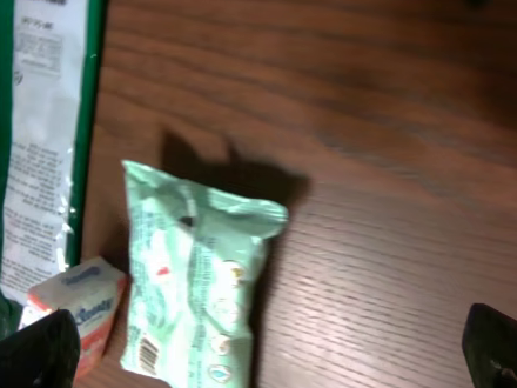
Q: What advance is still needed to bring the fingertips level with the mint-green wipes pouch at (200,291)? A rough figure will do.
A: 7 cm ahead.
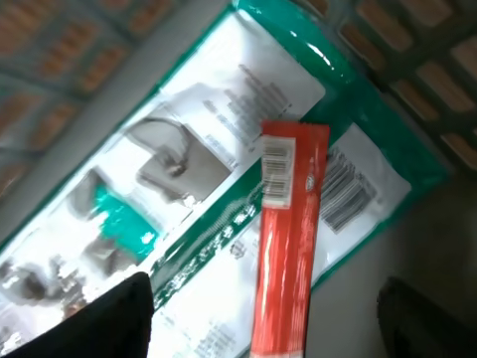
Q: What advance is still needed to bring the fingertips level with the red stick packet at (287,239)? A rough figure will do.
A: 6 cm ahead.
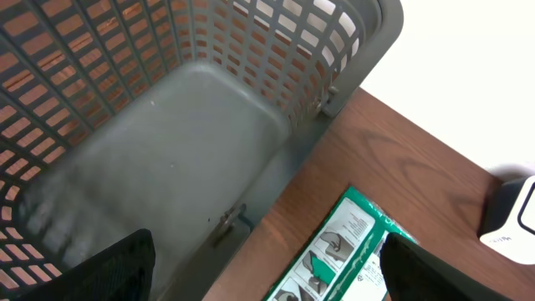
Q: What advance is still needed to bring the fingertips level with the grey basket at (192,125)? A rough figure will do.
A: 35 cm ahead.
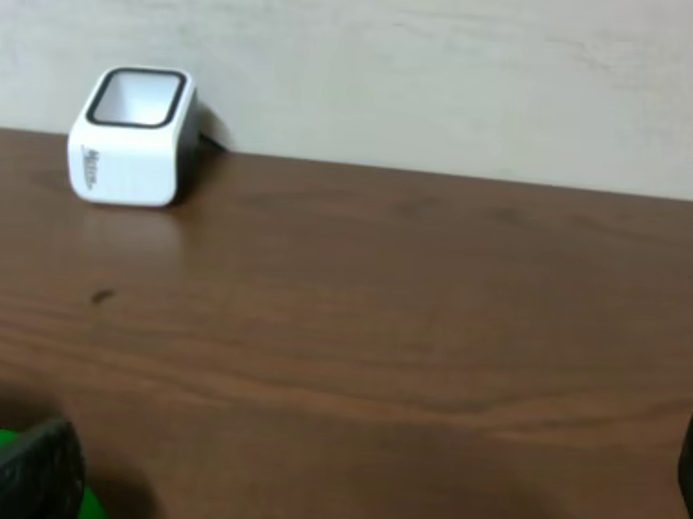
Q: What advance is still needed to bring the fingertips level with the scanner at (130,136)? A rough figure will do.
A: 40 cm ahead.
